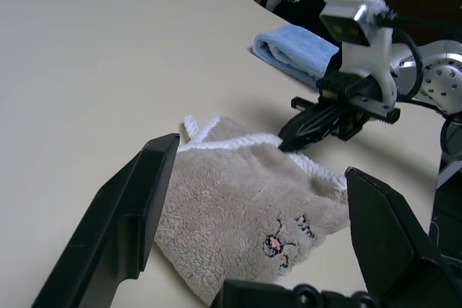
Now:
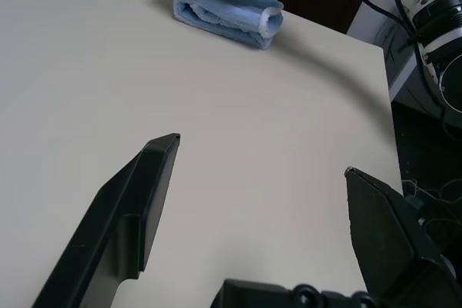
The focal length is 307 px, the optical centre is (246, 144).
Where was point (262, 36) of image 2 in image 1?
hidden
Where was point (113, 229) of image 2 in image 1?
on the gripper
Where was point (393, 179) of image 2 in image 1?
hidden
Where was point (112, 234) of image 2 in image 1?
on the gripper
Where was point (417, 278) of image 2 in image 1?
on the gripper
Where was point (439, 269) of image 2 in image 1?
on the gripper
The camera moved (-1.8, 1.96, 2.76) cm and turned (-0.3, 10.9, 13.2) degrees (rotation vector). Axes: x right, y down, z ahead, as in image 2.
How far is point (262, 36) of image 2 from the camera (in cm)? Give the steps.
In image 1: hidden, so can't triangulate
Depth: about 46.1 cm
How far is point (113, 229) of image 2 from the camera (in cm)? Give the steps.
In image 1: it moves with the camera, so can't triangulate
Depth: about 7.0 cm
